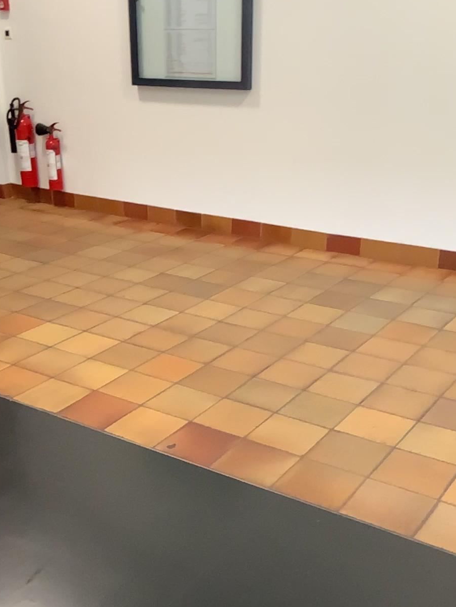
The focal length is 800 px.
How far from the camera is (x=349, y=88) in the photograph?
5042 millimetres

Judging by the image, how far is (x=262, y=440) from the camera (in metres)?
3.01

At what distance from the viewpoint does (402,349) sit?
3.82m

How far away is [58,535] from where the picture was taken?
7.97ft

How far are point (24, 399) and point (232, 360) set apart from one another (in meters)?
0.96

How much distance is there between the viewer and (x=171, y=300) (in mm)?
4434

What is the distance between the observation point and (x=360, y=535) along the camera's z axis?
246 cm

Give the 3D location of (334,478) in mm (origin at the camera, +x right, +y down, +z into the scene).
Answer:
(369, 607, 2772)

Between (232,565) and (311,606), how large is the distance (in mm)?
276

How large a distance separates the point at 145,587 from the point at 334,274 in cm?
301

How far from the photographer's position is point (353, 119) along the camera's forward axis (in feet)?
16.7

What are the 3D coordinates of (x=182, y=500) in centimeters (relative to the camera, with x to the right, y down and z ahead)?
(-15, 66, 262)

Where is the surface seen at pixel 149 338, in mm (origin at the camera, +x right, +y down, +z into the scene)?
(-388, 173, 3929)

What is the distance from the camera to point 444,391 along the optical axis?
3.39m

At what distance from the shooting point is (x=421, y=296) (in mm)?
4536
